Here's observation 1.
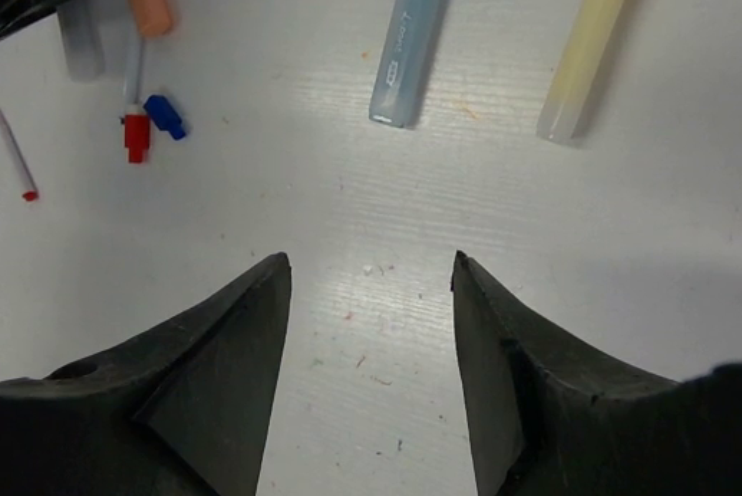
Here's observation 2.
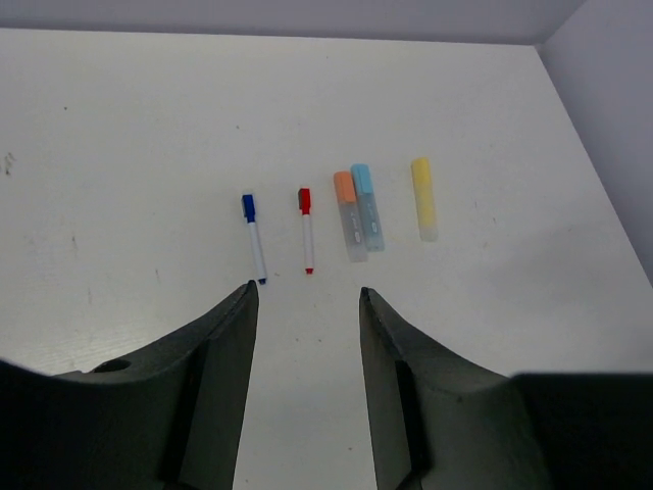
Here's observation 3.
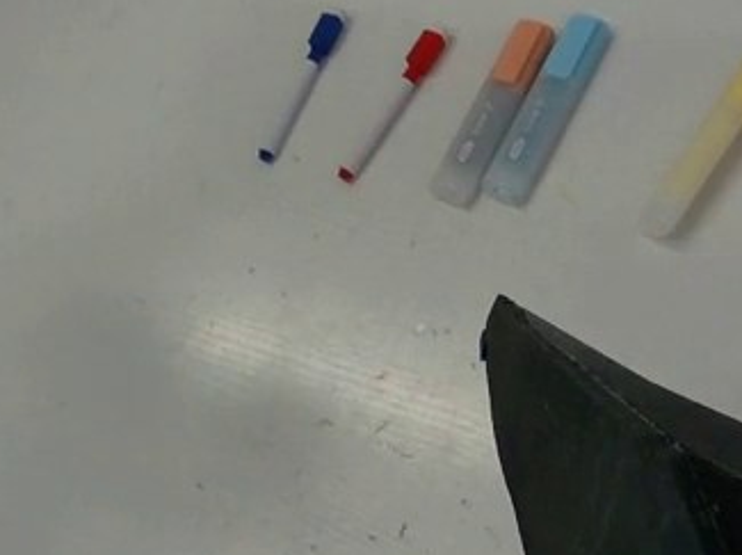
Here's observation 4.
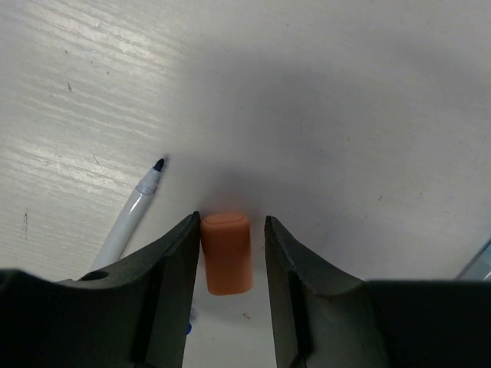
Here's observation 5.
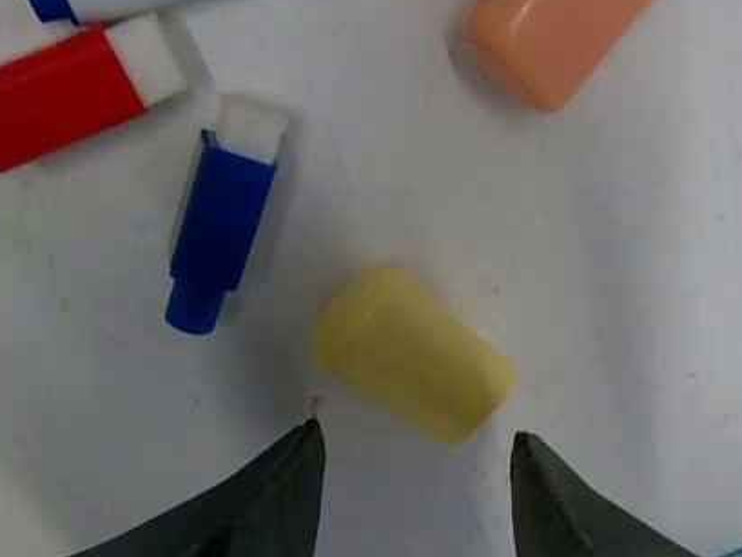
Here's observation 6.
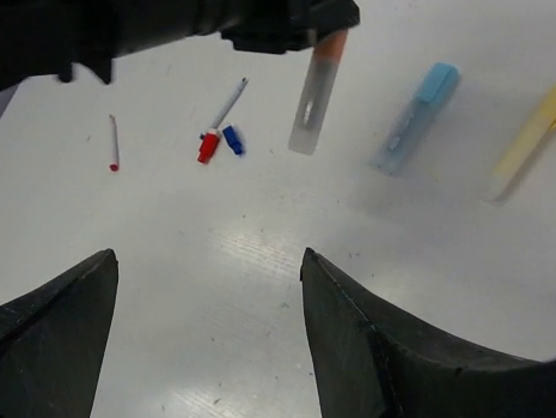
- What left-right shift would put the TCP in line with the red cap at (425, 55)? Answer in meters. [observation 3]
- right: 0.10 meters
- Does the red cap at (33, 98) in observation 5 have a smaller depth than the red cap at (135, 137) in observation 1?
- yes
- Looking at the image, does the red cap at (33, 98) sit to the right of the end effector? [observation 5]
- no
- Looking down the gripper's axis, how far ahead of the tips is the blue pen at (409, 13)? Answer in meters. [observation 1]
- about 0.18 meters
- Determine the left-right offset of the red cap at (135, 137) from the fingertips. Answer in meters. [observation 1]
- left: 0.17 meters
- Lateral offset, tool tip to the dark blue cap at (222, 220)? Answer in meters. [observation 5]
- left: 0.03 meters
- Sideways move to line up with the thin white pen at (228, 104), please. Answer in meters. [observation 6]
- right: 0.01 meters
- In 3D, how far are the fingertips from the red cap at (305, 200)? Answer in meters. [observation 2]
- about 0.34 meters
